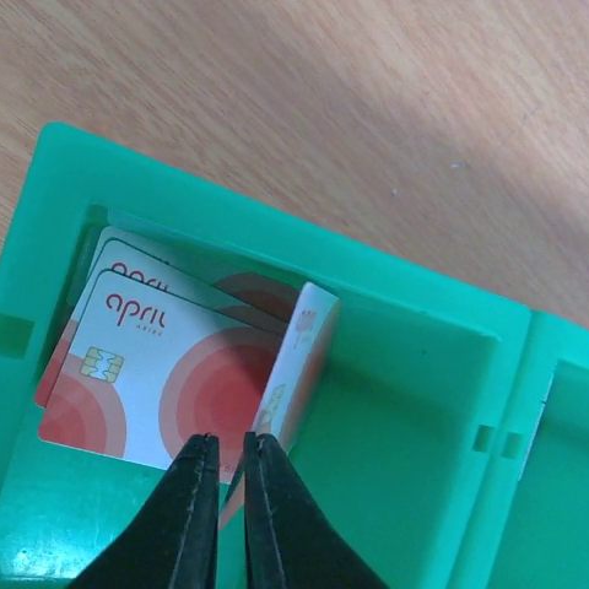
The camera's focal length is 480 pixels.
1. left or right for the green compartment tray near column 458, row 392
Right.
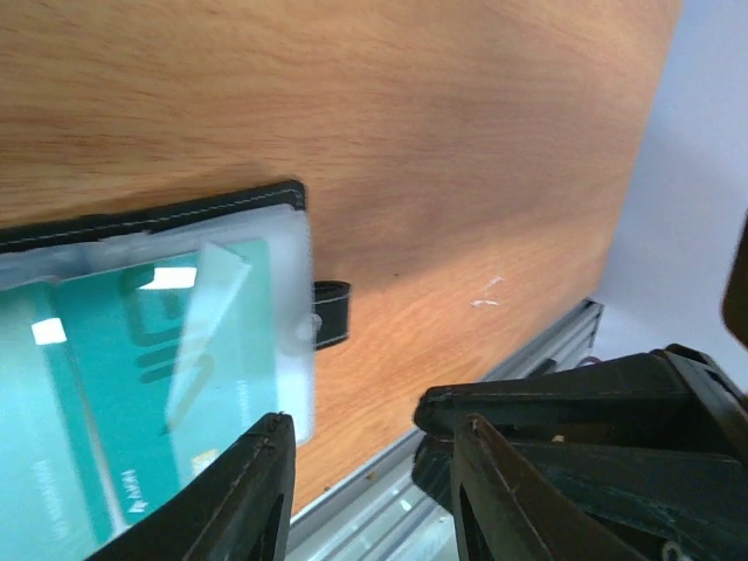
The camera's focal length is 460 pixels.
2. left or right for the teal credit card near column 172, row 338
Left.
